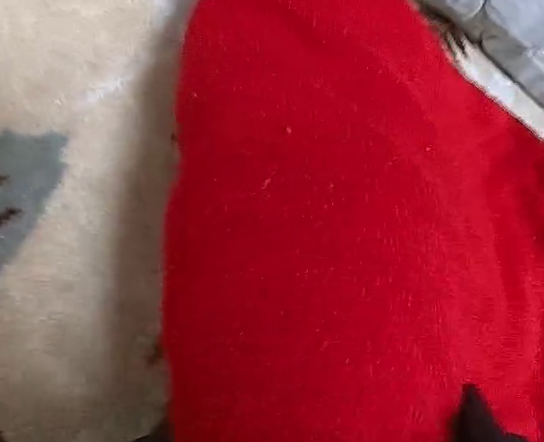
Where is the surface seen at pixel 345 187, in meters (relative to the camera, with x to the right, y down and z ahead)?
(0.017, -0.008, 0.103)

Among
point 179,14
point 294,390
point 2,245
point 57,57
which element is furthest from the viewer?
point 179,14

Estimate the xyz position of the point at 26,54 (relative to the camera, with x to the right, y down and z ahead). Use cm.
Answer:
(-8.0, -5.5, 12.5)

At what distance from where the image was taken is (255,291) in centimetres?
9.2

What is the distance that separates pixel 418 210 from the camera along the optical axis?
0.350ft

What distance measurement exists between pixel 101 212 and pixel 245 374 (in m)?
0.068

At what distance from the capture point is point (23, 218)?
0.372 feet

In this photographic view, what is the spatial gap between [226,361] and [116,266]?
0.171 feet

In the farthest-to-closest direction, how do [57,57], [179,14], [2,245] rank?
[179,14], [57,57], [2,245]

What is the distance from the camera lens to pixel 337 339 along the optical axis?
87mm

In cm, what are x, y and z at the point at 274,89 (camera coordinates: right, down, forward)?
(0.0, -3.5, 11.8)

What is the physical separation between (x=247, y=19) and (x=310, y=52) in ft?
0.080

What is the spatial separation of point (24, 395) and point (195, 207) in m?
0.066

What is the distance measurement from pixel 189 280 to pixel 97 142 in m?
0.060

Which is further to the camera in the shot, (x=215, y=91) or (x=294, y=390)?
(x=215, y=91)

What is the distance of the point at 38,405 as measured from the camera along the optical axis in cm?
10.0

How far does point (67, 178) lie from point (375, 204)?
8.6 cm

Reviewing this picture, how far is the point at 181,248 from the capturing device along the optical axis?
104mm

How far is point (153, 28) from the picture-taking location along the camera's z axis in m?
0.151

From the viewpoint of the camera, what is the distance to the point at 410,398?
0.282 feet

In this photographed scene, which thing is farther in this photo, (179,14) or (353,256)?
(179,14)

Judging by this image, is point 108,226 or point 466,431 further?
point 108,226

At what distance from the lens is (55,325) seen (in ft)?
0.359
